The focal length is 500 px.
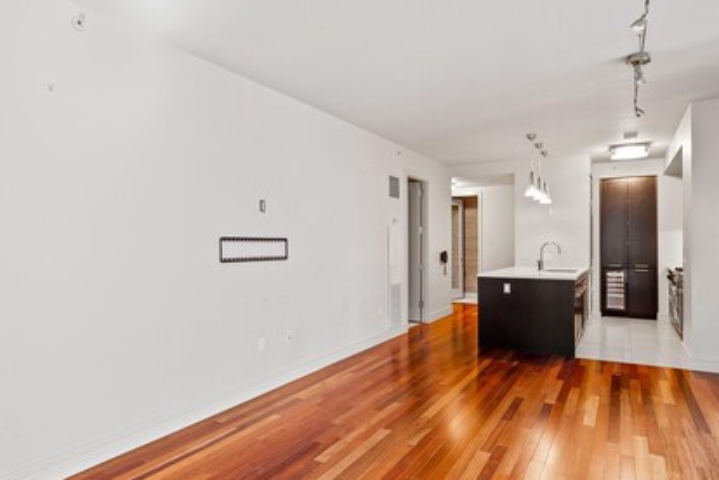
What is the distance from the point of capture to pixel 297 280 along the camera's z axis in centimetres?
477

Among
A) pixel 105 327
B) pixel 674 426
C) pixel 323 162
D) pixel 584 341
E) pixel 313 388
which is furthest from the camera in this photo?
pixel 584 341

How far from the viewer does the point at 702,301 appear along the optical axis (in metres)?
5.13

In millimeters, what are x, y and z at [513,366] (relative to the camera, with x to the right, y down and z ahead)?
(1575, 1302, 5233)

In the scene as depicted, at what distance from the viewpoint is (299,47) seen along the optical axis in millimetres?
3495

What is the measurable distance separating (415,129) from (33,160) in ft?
14.3

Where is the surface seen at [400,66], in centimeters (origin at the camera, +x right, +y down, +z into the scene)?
(31, -135, 391)

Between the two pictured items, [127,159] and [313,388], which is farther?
[313,388]

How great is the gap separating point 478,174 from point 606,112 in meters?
3.50

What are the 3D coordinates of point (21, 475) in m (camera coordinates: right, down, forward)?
(-1.77, 1.23, 2.50)

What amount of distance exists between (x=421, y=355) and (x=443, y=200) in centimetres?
368

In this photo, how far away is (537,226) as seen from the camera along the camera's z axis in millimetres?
8400

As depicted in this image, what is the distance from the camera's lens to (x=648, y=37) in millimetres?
3427

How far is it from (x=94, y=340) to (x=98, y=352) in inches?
3.1

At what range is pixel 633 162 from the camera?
8.42 m

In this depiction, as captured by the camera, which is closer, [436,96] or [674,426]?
[674,426]

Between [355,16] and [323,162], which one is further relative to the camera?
[323,162]

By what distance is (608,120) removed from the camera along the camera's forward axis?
5.70 metres

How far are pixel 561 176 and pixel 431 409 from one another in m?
5.62

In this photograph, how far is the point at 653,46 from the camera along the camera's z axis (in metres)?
3.58

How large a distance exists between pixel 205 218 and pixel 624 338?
577 centimetres

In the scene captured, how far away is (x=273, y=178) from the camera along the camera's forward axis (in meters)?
4.45

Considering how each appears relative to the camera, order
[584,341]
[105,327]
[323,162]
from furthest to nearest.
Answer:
[584,341] > [323,162] > [105,327]
